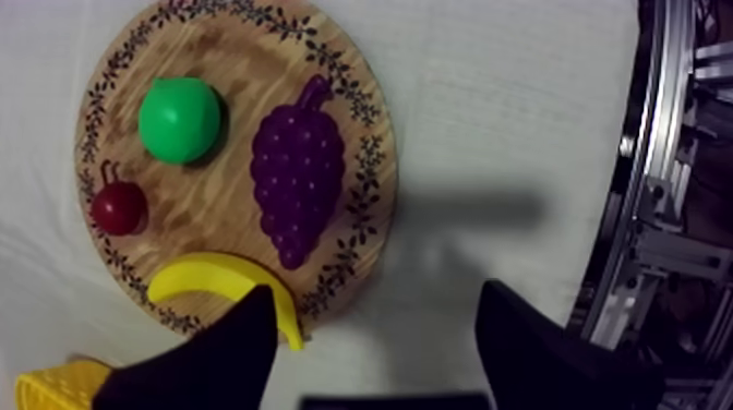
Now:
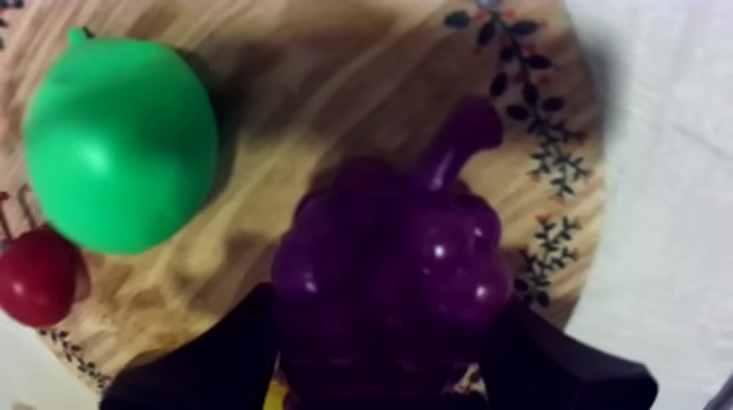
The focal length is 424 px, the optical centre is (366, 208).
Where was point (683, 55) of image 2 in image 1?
[430, 47]
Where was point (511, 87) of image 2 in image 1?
[335, 81]
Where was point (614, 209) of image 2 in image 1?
[408, 133]
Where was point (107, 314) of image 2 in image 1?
[155, 238]
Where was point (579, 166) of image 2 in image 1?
[373, 109]
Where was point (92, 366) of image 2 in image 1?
[139, 280]
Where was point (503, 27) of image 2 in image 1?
[328, 57]
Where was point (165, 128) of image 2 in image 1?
[199, 102]
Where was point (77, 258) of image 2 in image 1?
[144, 201]
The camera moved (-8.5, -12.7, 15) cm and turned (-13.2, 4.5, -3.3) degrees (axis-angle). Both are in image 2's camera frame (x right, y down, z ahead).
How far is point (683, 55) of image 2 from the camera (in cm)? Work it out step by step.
In image 1: (430, 47)
Lens distortion: too large to triangulate
Estimated depth ≈ 11.8 cm
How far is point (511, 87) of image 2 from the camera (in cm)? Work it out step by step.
In image 1: (335, 81)
Lens distortion: too large to triangulate
Estimated depth ≈ 12.6 cm
